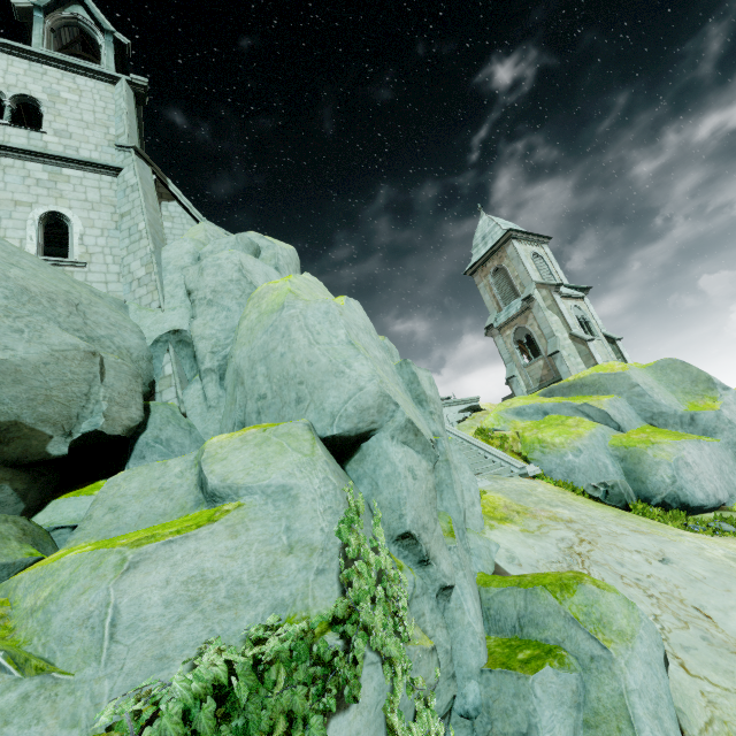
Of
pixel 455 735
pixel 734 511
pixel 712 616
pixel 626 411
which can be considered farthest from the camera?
pixel 626 411

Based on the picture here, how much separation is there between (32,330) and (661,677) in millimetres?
11216

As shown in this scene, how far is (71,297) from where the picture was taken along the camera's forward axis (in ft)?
27.2

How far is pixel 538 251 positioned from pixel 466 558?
31.3m

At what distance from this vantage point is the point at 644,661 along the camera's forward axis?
220 inches

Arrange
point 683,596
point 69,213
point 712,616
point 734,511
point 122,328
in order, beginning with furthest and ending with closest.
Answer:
point 734,511, point 69,213, point 122,328, point 683,596, point 712,616

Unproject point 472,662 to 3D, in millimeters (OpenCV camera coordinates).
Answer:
(1677, 4753, 5930)

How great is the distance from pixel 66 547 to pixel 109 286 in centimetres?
869

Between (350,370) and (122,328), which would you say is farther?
(122,328)

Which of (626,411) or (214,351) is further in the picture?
(626,411)

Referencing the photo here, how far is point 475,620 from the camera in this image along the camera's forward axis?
6.13 meters

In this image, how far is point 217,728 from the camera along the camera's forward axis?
7.86 ft

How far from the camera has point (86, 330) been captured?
8.16 m

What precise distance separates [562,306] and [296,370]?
27.0m

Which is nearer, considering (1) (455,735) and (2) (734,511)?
(1) (455,735)

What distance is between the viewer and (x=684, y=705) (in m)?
5.40

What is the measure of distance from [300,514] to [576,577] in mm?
5461

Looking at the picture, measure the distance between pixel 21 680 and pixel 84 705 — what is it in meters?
0.51

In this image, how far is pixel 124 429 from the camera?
7.39 m

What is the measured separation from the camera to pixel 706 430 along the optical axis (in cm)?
1620

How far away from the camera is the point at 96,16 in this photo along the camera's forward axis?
16062mm

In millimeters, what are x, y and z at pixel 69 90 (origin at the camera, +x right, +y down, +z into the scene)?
(-11087, -10318, 13672)

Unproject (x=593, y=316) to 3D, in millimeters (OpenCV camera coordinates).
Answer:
(17990, -4074, 29297)
